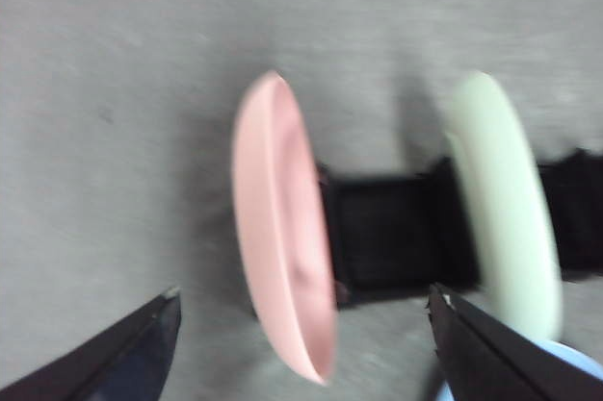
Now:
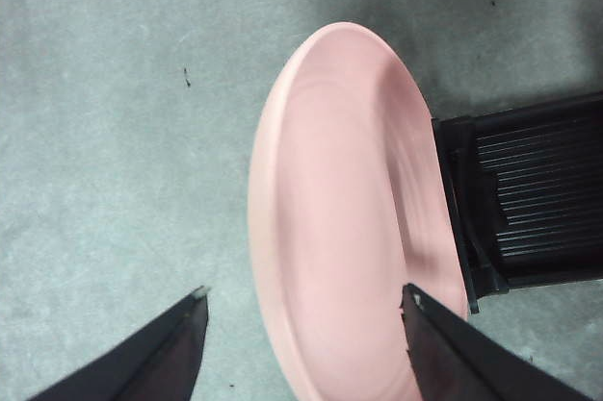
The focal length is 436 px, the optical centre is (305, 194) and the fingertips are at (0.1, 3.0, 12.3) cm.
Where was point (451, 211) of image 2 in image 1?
[331, 240]
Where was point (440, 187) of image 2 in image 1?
[325, 223]
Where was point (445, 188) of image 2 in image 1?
[327, 225]
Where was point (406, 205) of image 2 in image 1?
[299, 232]
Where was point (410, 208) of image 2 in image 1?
[302, 234]
